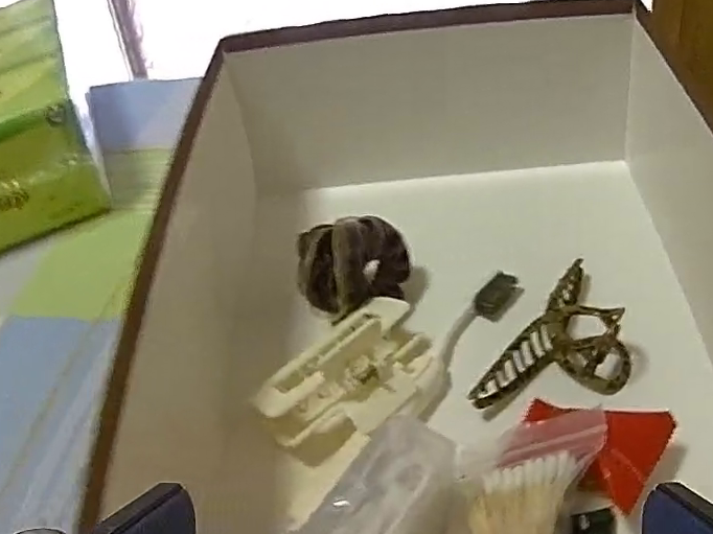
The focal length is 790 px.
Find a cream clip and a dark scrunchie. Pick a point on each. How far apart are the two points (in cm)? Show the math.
Cream clip: pixel (346, 380), depth ≈ 34.2 cm
Dark scrunchie: pixel (350, 258), depth ≈ 36.8 cm
Offset across the image ≈ 5.5 cm
Depth offset = 36.8 - 34.2 = 2.6 cm
Total distance = √(offset across the image² + depth offset²) = √(5.5² + 2.6²) = 6.1 cm
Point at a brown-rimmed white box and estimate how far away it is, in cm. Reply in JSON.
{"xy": [435, 19], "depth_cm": 41.4}
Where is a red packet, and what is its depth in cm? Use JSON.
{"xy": [634, 432], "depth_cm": 30.6}
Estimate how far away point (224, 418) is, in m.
0.351
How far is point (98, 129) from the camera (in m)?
0.582
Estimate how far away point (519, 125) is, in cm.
46.1
